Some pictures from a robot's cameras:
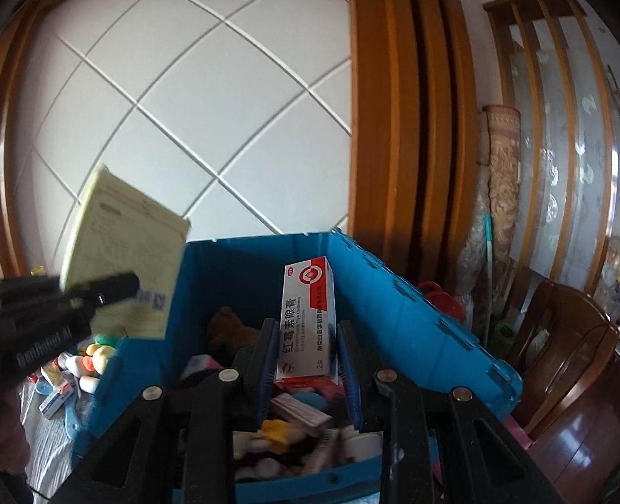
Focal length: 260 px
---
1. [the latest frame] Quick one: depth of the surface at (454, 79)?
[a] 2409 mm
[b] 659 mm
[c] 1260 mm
b
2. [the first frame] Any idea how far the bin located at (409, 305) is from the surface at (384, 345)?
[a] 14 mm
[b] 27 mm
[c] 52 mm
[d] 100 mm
d
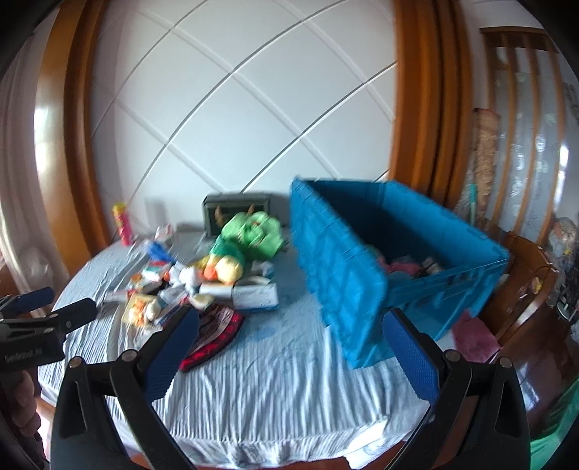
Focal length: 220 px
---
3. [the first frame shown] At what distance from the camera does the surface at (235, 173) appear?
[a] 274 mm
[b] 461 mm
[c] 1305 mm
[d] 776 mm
d
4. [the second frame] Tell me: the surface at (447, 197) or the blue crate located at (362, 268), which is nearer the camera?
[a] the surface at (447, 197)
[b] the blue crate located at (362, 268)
b
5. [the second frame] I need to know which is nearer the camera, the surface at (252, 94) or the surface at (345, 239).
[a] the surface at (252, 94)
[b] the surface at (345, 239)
b
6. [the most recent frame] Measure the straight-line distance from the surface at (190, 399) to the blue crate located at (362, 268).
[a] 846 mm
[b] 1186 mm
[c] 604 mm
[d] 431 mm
d
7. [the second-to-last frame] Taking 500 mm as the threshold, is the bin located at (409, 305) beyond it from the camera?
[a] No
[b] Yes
a
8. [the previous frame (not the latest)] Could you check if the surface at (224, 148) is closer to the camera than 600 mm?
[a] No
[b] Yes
a
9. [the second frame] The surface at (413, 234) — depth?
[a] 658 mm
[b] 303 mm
a
